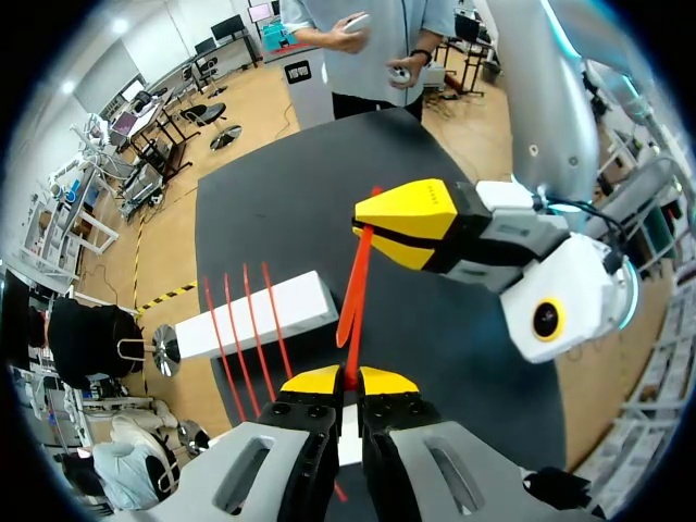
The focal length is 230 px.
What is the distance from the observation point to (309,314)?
0.30 m

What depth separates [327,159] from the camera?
52.9 centimetres

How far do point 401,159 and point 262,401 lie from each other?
0.62 metres

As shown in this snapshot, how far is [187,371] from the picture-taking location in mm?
1142

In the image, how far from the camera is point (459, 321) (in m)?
0.39

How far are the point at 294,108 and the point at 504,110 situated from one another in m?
2.28

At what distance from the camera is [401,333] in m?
0.39

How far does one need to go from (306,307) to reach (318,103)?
1.60m

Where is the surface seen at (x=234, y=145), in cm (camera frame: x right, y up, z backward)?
(-112.8, 117.6, -175.3)

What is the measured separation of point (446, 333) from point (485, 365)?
0.350 ft

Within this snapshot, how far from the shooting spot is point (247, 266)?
17.83 inches

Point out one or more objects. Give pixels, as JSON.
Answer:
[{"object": "tape", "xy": [356, 294]}]

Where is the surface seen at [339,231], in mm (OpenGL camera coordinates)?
(-27, 76, -461)

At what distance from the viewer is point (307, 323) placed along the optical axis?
32.9 cm

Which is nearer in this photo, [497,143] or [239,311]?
[239,311]

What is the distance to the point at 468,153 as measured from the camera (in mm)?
1519

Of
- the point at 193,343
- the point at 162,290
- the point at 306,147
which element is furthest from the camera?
the point at 162,290

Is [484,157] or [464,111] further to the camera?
[464,111]
